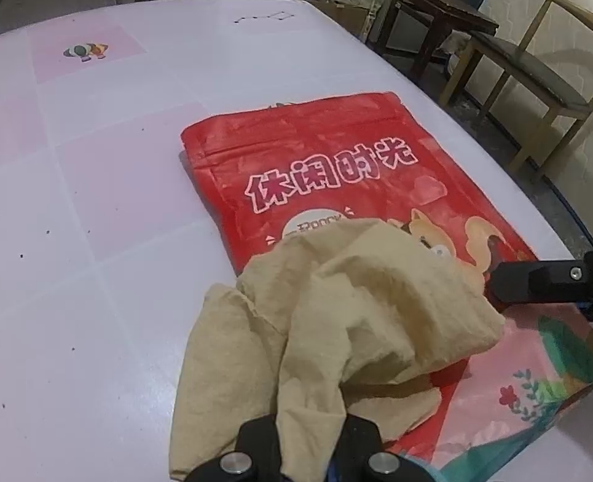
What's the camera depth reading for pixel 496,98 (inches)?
52.9 inches
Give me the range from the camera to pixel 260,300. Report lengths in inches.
4.9 inches
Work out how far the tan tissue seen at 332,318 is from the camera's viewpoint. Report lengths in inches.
4.4 inches
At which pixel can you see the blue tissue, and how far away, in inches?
can't see any blue tissue
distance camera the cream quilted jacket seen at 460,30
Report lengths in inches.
not in the image
